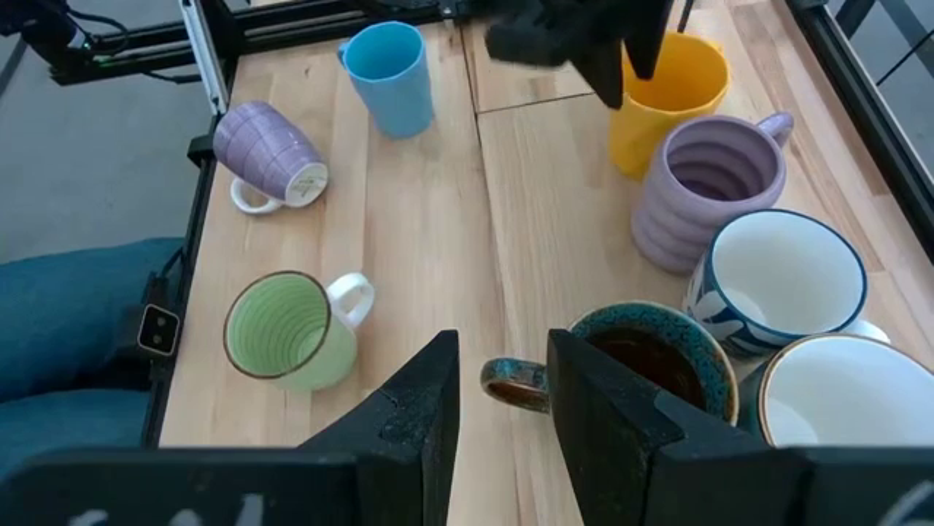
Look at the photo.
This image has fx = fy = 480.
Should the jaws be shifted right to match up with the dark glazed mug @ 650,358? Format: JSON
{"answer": true}

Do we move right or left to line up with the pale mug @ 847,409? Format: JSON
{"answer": "right"}

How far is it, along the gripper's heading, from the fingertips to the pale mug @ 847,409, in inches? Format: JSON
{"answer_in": 4.3}

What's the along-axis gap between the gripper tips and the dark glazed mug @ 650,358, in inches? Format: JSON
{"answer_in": 6.6}

